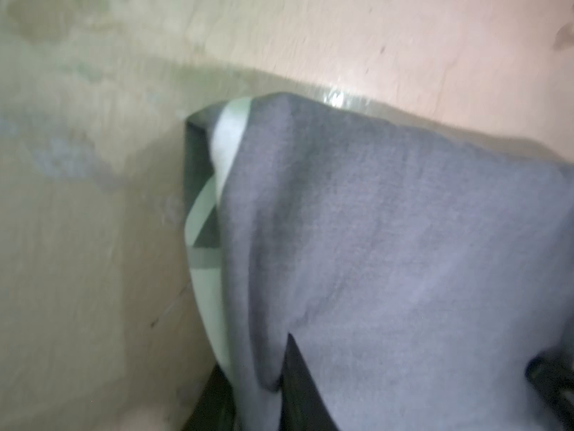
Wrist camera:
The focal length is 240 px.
Would you say point (5, 384) or point (439, 68) is farther from the camera?
Point (439, 68).
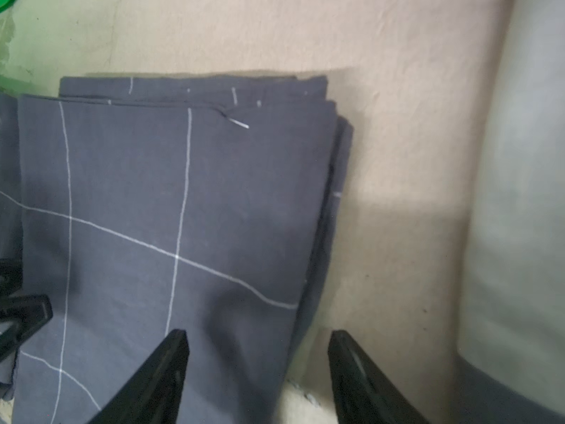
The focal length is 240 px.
Would you say point (500, 258) or point (83, 196) is farther from the camera?
Point (83, 196).
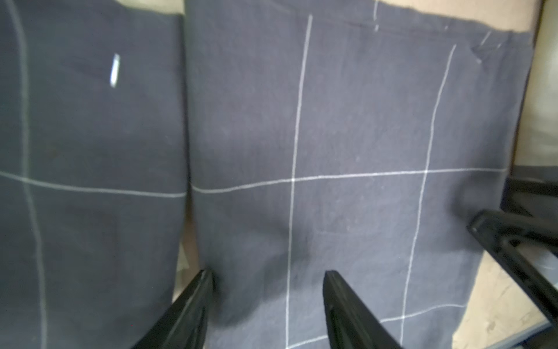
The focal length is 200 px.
Would you say point (170, 277) or point (494, 124) is farther from the camera?
Point (494, 124).
